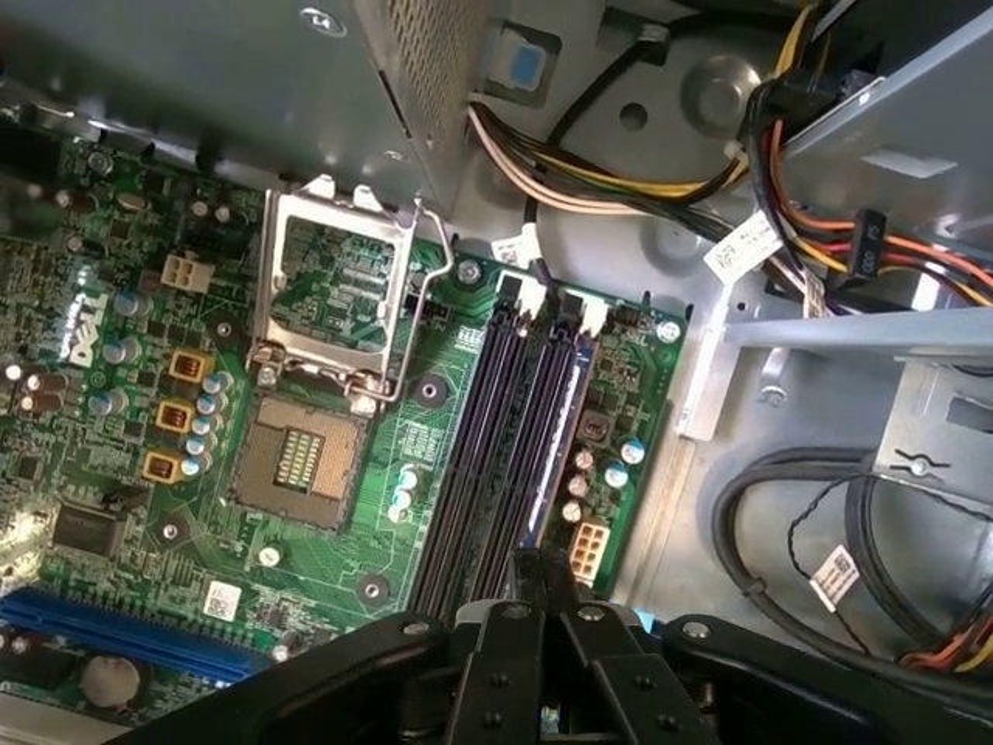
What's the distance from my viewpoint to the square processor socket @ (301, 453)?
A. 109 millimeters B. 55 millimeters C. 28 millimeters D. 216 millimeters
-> D
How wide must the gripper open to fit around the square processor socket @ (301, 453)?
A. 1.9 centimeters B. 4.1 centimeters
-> B
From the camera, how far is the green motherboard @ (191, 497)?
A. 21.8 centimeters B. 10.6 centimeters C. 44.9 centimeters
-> A
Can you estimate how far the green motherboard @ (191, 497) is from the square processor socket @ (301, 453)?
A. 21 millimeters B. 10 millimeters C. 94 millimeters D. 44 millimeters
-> D
